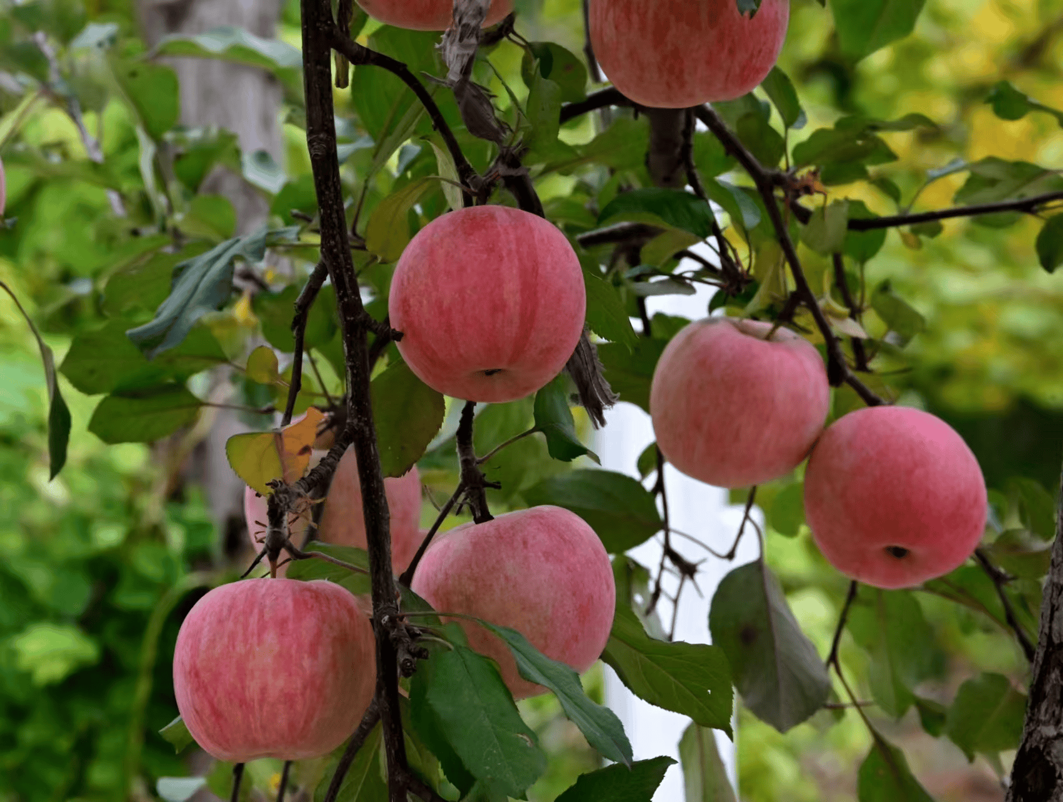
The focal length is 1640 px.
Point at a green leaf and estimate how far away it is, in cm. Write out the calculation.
Position in the image: (201, 290)
Edges: (140, 347), (290, 230)
Size in the image = √((290 - 140)² + (347 - 230)²) = 190 px
True size ≈ 8.1 cm
Distance from the camera = focal length × true size / size in the image = 1640 × 8.1 / 190 = 69.9 cm
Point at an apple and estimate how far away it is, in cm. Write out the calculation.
Position in the image: (525, 587)
Edges: (425, 553), (612, 615)
Size in the image = √((612 - 425)² + (615 - 553)²) = 197 px
True size ≈ 7.8 cm
Distance from the camera = focal length × true size / size in the image = 1640 × 7.8 / 197 = 64.9 cm
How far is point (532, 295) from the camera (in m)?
0.59
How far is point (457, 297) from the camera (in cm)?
58.8
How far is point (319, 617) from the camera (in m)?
0.60
